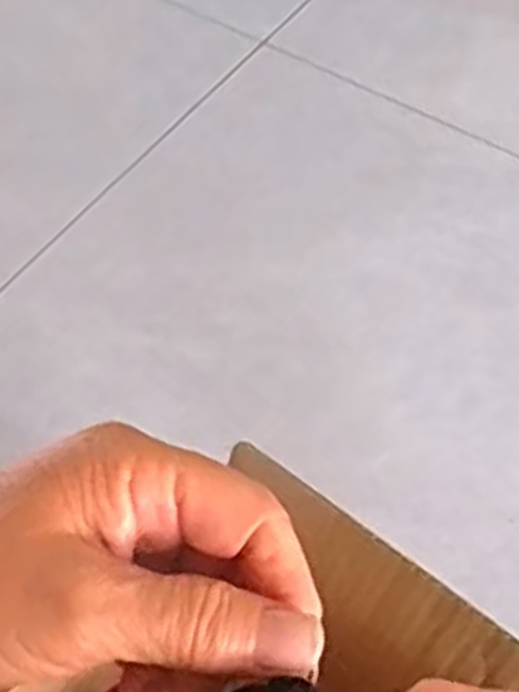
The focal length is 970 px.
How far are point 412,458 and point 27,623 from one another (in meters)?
0.703

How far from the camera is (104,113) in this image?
1.148m

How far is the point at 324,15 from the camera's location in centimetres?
128.3

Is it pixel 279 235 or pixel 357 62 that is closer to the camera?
pixel 279 235

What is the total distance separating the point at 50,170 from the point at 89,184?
5.2 cm

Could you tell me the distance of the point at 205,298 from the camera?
0.988 meters

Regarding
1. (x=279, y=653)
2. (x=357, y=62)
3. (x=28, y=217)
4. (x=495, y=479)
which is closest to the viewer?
(x=279, y=653)

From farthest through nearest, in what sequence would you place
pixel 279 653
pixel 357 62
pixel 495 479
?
pixel 357 62, pixel 495 479, pixel 279 653

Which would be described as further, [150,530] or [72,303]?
[72,303]

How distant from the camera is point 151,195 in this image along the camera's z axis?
106.9 cm

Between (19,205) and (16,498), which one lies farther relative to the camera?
(19,205)

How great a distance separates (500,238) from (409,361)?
0.207 meters

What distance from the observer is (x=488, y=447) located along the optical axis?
0.909 meters

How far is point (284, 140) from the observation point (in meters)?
1.142

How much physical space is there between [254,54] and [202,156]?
18.6 cm

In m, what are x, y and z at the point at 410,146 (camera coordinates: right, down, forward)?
(0.175, -0.232, 1.156)

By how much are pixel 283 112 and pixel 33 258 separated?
0.364m

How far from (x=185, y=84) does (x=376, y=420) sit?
504 mm

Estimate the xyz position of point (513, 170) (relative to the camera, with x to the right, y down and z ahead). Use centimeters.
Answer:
(29.0, -20.1, 114.6)

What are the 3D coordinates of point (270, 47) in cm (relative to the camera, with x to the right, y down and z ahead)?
(1.3, -37.3, 122.5)

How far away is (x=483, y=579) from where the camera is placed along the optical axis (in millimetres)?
833

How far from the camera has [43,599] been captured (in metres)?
0.226

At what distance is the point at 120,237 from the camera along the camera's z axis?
1029 mm
